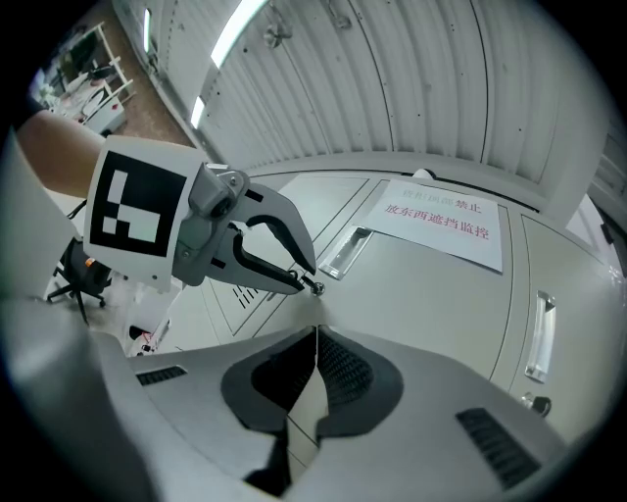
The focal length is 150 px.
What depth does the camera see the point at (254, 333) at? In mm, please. The point at (254, 333) sits about 188 mm away.
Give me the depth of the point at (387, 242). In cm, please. About 20 cm.
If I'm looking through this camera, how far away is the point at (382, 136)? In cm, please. That's 107 cm.
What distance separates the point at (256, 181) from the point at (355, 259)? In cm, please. About 331 cm, straight-line.
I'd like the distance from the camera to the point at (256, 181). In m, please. The depth is 2.89 m.
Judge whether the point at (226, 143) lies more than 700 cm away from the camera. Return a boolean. False
